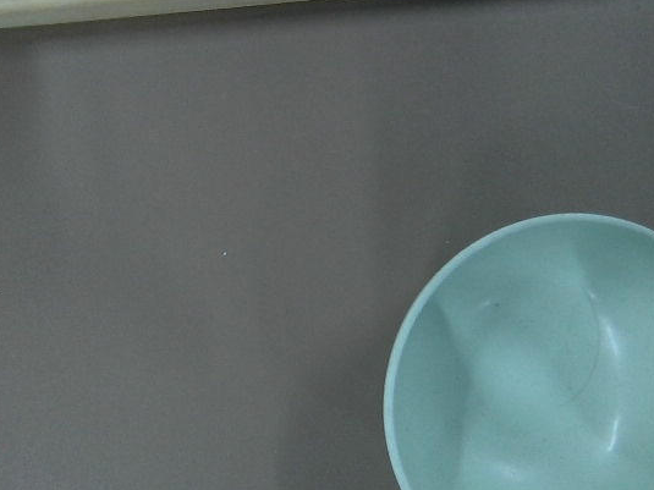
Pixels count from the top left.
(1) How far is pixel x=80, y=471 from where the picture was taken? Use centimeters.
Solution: 23.7 centimeters, roughly.
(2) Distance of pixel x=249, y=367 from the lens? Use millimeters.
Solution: Its depth is about 244 millimeters.
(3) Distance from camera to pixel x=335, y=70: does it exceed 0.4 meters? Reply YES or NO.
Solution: NO
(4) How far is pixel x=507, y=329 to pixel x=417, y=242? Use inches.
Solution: They're about 2.1 inches apart.
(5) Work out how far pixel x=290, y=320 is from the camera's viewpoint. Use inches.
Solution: 9.7 inches, roughly.
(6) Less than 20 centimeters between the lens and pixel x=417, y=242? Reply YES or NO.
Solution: NO
